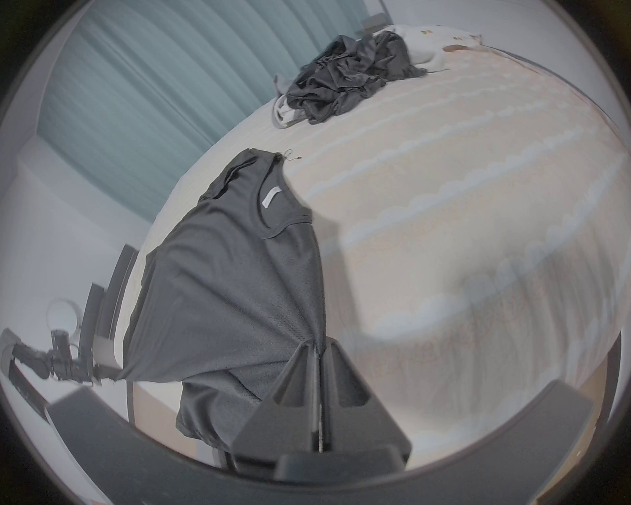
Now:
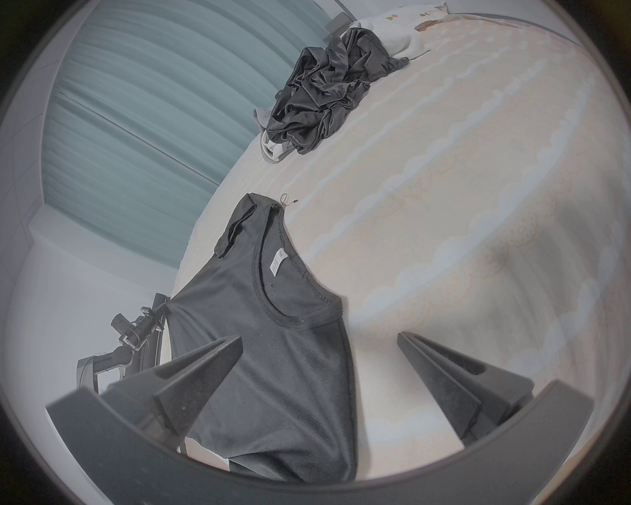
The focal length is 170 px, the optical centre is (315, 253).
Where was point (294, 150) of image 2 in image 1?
[304, 119]
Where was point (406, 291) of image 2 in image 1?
[385, 223]
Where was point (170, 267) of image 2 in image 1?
[146, 221]
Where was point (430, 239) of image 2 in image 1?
[409, 191]
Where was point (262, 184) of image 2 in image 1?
[267, 143]
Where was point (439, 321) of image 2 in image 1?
[409, 245]
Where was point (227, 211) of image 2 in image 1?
[221, 165]
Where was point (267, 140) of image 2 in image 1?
[282, 104]
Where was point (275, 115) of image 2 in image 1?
[298, 83]
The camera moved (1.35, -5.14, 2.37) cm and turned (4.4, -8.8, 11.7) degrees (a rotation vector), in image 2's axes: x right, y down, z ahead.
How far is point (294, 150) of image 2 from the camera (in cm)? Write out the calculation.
In image 1: (304, 119)
Lens distortion: too large to triangulate
Depth by eye: about 32.9 cm
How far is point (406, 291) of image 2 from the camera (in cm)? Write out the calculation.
In image 1: (385, 223)
Lens distortion: too large to triangulate
Depth by eye: about 9.7 cm
